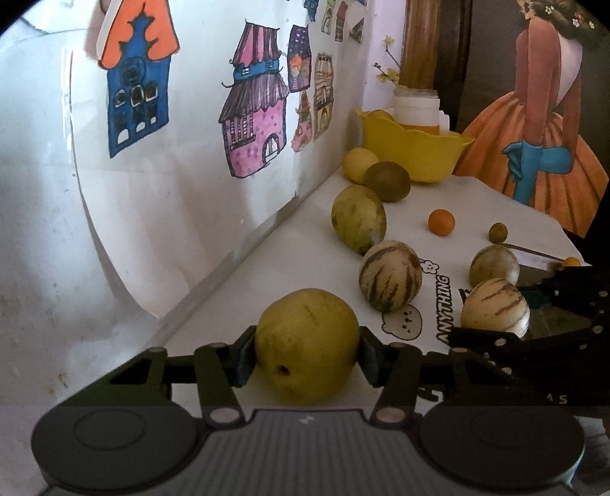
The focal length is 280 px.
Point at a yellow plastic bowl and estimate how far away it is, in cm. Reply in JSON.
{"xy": [429, 157], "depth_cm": 38.7}
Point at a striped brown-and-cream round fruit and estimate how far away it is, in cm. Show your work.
Position in the image: (390, 271)
Edge pixels: (376, 244), (403, 305)
Size in the image = sqrt((403 - 376)^2 + (305 - 244)^2) = 67 px
Actual size ≈ 4.7 cm
Distance from the camera = focal length * actual size / size in the image = 280 * 4.7 / 67 = 19.6 cm
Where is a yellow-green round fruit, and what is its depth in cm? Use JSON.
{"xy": [308, 334], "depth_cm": 11.2}
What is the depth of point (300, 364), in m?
0.109
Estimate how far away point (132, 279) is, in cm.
10.5
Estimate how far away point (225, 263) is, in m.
0.209
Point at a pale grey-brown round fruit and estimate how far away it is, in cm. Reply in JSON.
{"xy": [494, 260], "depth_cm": 20.8}
